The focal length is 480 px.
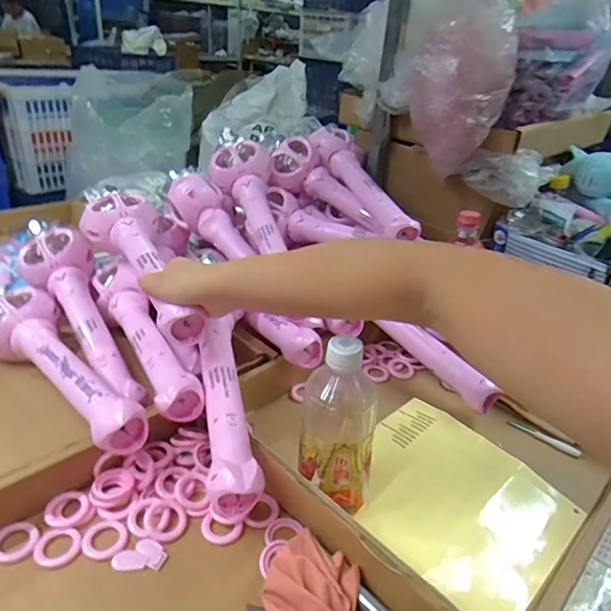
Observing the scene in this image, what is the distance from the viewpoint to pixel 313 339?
0.60 meters

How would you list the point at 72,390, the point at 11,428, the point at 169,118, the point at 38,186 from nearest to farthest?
1. the point at 72,390
2. the point at 11,428
3. the point at 169,118
4. the point at 38,186

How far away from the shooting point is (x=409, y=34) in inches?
29.83

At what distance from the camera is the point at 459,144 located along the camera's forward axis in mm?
725

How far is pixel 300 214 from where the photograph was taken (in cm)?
78.5

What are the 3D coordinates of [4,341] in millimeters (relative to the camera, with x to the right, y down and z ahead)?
(-377, 45, 605)

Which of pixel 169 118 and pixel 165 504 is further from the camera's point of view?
pixel 169 118

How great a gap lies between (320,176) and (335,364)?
0.49 meters

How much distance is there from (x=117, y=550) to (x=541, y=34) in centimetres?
86.4

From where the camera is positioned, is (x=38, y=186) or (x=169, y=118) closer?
(x=169, y=118)

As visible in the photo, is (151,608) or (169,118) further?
(169,118)

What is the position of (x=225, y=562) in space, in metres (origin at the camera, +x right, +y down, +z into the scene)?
(-0.071, 0.226, 0.425)

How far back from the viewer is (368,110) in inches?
32.53

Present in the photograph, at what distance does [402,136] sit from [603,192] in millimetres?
339

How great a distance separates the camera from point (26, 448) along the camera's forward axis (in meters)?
0.52

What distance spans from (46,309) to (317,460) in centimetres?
42.3

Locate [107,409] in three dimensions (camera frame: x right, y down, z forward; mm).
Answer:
(-188, 99, 460)

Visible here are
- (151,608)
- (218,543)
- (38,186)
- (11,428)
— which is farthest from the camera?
(38,186)

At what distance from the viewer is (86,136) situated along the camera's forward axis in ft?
5.67

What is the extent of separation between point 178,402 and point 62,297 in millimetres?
274

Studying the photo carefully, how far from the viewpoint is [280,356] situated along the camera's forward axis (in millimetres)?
615

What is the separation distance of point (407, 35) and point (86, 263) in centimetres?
60.5

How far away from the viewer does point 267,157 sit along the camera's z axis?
0.80 meters
